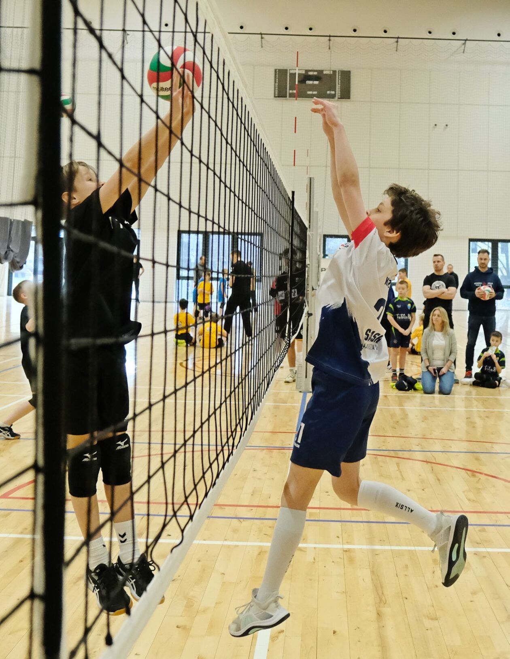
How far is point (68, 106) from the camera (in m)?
0.995
